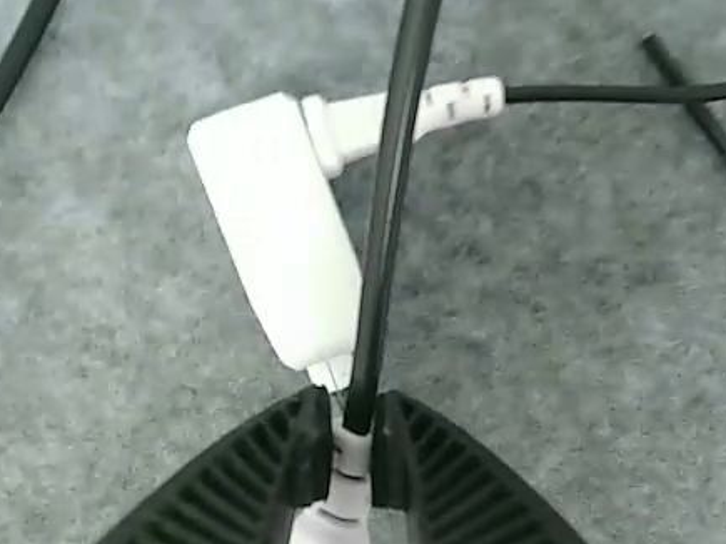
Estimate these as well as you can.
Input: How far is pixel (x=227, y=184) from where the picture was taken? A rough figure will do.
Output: 138 mm
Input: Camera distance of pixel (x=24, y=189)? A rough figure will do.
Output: 170 mm
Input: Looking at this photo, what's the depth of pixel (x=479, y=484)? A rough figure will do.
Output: 103 mm
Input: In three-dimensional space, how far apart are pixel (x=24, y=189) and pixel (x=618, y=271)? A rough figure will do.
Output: 132 mm
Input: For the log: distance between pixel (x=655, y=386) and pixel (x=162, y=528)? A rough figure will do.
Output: 114 mm
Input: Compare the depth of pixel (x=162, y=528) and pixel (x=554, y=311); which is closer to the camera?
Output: pixel (x=162, y=528)
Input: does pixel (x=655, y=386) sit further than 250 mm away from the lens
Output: no
